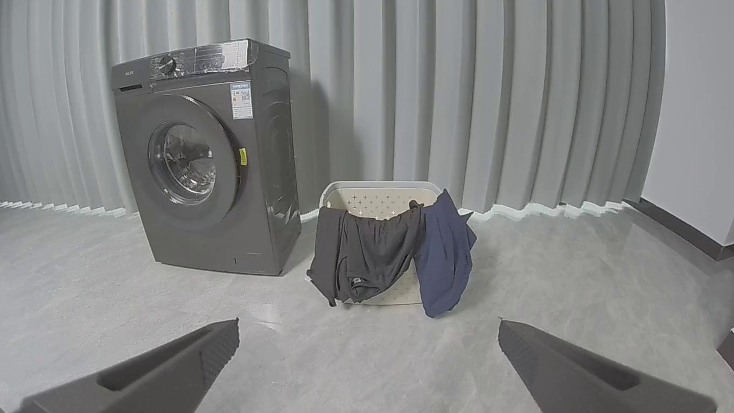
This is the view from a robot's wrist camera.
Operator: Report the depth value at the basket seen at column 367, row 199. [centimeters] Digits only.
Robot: 103.4
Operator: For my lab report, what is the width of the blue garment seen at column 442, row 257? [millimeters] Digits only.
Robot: 155
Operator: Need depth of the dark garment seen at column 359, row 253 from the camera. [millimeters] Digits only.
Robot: 745
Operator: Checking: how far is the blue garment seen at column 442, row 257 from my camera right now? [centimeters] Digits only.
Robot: 72.4
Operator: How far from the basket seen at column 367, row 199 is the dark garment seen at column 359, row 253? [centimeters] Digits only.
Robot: 31.9
